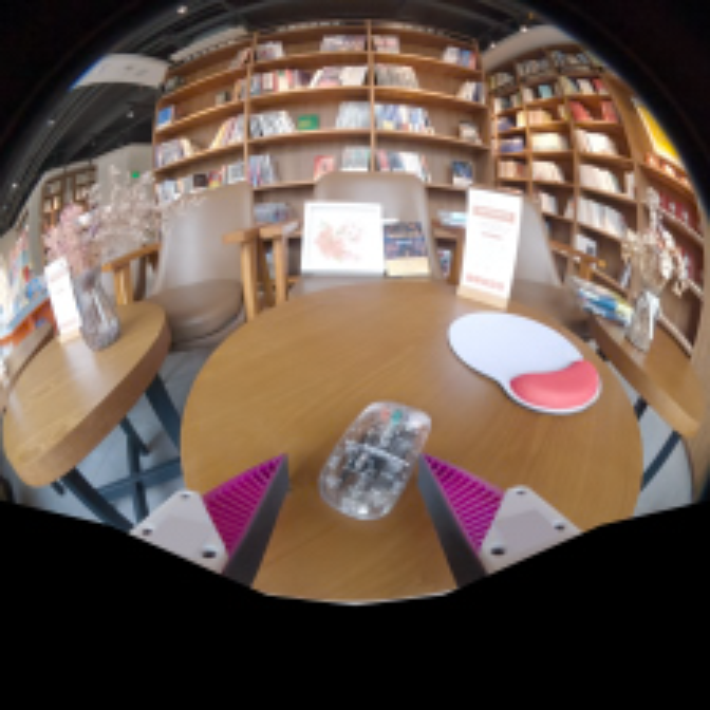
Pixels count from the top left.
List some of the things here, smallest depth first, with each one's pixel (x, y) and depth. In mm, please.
- white mouse pad: [530, 359], 330 mm
- white sign: [492, 220], 425 mm
- framed picture: [347, 239], 956 mm
- dark book: [404, 242], 957 mm
- beige chair: [404, 198], 979 mm
- beige chair: [204, 280], 1007 mm
- dark book: [461, 172], 1670 mm

